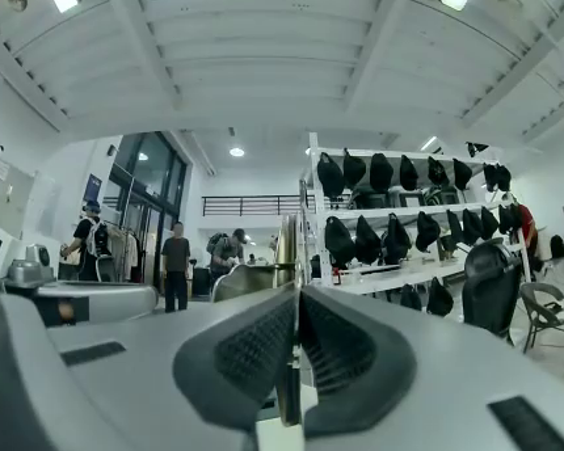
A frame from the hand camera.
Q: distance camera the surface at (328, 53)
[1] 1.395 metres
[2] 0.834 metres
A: 1
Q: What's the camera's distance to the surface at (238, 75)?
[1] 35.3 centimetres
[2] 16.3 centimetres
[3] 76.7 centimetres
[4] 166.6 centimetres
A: 4
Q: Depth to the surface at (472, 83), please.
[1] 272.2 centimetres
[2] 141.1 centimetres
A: 2
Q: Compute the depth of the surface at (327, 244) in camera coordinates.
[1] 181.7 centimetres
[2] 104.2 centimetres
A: 2
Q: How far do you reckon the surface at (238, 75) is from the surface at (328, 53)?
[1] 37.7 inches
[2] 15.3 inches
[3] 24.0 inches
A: 1
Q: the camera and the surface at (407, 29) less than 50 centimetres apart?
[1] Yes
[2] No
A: 2
